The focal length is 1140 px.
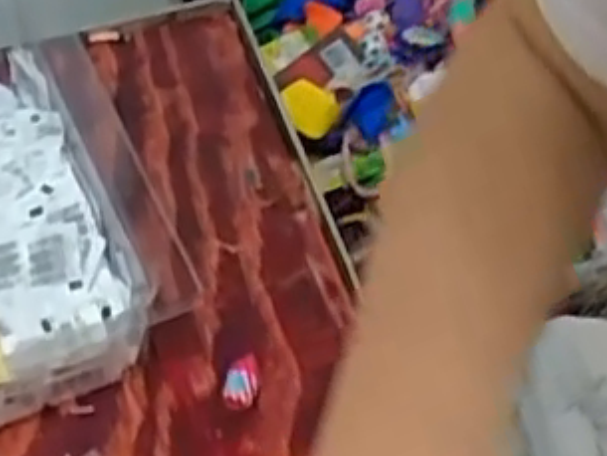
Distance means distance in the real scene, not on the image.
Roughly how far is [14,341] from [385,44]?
48.8 centimetres

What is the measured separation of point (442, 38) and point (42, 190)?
1.491ft

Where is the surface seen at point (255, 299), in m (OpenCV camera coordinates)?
(-0.020, 0.030, 0.483)

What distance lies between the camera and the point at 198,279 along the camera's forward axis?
0.48m

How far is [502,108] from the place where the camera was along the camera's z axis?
0.41 metres

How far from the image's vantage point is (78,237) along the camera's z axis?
0.47m

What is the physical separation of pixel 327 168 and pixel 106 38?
236 millimetres

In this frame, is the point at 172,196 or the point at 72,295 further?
the point at 172,196

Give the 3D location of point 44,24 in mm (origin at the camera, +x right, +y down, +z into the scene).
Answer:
(-240, -189, 1036)

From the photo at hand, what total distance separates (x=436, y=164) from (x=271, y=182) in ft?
0.45

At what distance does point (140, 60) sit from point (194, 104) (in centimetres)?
4.6

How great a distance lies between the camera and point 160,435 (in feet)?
1.44

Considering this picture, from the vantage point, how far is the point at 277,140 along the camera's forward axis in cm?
54.4

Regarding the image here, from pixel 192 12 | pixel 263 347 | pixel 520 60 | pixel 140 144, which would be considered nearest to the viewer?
pixel 520 60

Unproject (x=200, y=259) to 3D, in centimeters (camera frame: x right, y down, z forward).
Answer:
(-4.5, 1.4, 48.8)

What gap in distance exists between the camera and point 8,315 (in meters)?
0.45

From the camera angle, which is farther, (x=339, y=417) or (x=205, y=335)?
(x=205, y=335)

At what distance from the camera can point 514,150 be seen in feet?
1.32

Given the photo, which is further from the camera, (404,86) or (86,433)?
(404,86)

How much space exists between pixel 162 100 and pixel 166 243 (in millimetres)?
92

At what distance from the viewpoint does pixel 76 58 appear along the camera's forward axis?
1.843ft

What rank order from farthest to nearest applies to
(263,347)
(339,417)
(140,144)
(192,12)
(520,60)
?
(192,12)
(140,144)
(263,347)
(520,60)
(339,417)

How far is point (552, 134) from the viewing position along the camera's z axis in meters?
0.40
